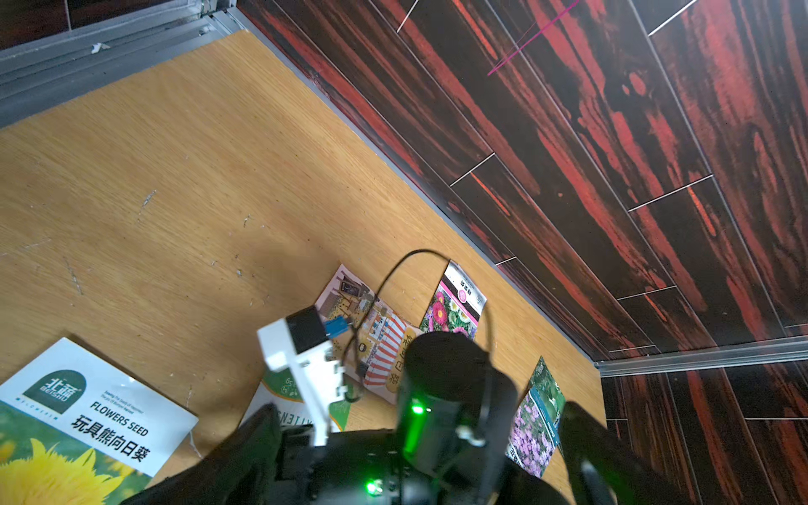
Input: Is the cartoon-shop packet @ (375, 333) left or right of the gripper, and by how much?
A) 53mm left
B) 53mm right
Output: A
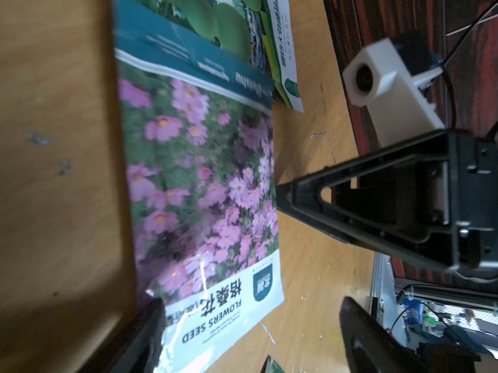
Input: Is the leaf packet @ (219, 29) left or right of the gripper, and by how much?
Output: 18mm left
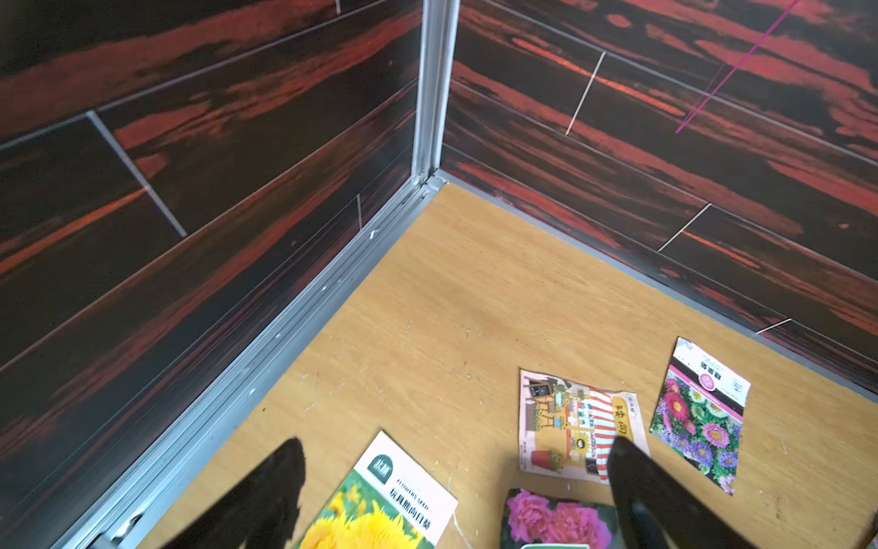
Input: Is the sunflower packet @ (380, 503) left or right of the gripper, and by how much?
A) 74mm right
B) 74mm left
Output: B
